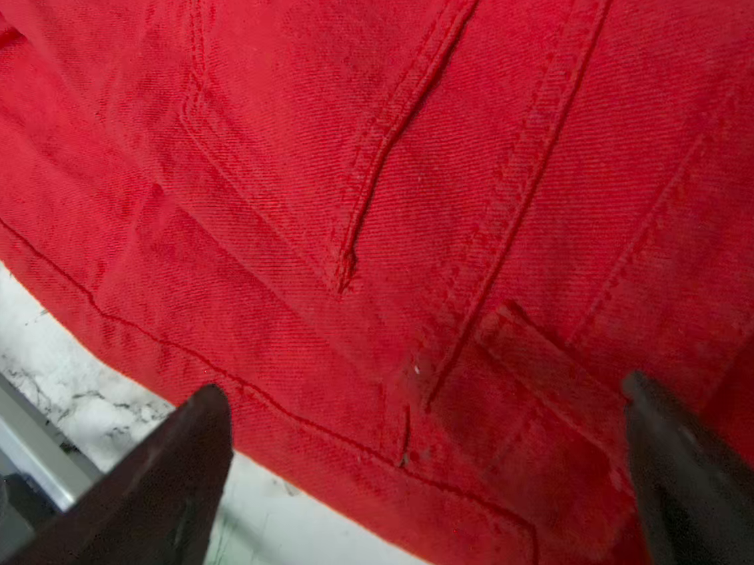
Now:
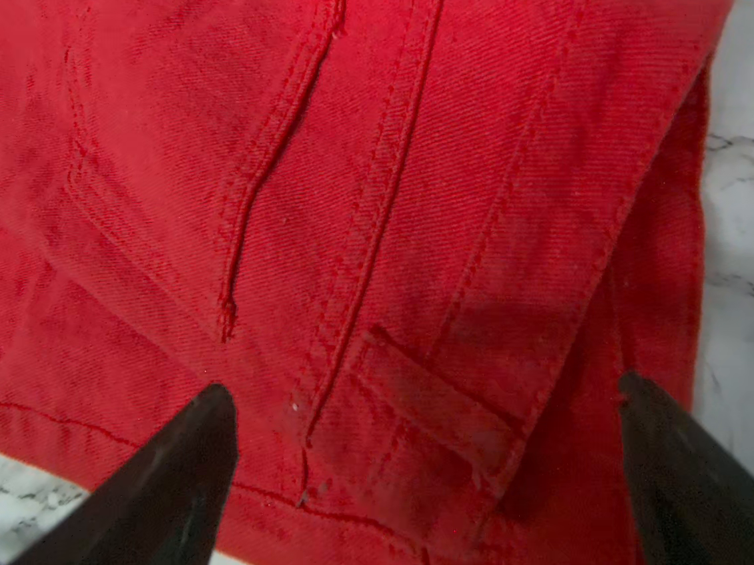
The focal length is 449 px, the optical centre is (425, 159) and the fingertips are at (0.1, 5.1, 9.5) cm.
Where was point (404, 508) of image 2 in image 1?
[534, 493]
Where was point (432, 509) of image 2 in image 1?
[563, 500]
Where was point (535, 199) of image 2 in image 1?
[714, 194]
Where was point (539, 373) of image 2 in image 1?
[696, 381]
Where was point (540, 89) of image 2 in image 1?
[738, 74]
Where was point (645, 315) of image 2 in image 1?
out of view
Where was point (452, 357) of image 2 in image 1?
[596, 348]
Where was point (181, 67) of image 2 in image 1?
[319, 10]
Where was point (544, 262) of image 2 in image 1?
[714, 264]
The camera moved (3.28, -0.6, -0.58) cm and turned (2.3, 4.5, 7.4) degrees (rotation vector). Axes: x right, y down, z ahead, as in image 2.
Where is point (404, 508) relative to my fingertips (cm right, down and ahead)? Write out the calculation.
Same point in image 1: (534, 493)
Lens distortion: small
Without the rotation = (534, 493) rotated by (-2.3, -4.5, -7.4) degrees = (543, 500)
Parallax in x = 543 - 404 = 139 px
Pixels from centre = 543 - 425 = 118 px
Depth = (focal length × move right - pixels from centre × move ahead) / parallax = (449 × 3.28 - 118 × (-0.58)) / 139 = (1472.72 - (-68.44)) / 139 = 1541.16 / 139 = 11.1 cm
Right of the camera ≈ -0.5 cm
Down from the camera ≈ 8.1 cm
From the fingertips = (right, down, depth) - fingertips = (-0.5, 8.1, 11.1) - (0.1, 5.1, 9.5) = (-0.6, 3.0, 1.6) cm
Is that point where the fingertips would close? no
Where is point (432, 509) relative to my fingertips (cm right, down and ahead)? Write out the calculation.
Same point in image 1: (563, 500)
Lens distortion: small
Without the rotation = (563, 500) rotated by (-2.3, -4.5, -7.4) degrees = (573, 501)
Parallax in x = 573 - 432 = 141 px
Pixels from centre = 573 - 425 = 148 px
Depth = (focal length × move right - pixels from centre × move ahead) / parallax = (449 × 3.28 - 148 × (-0.58)) / 141 = (1472.72 - (-85.84)) / 141 = 1558.56 / 141 = 11.1 cm
Right of the camera ≈ 0.2 cm
Down from the camera ≈ 8.1 cm
From the fingertips = (right, down, depth) - fingertips = (0.2, 8.1, 11.1) - (0.1, 5.1, 9.5) = (0.1, 3.0, 1.6) cm
Is that point where the fingertips would close? no
